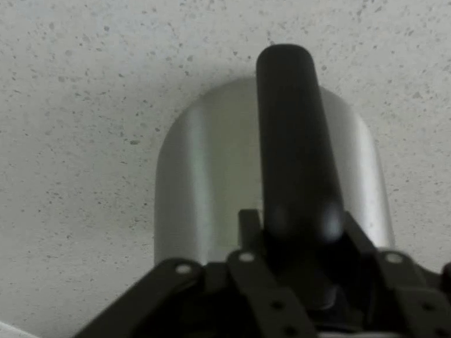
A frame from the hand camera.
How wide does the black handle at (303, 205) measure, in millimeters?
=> 26
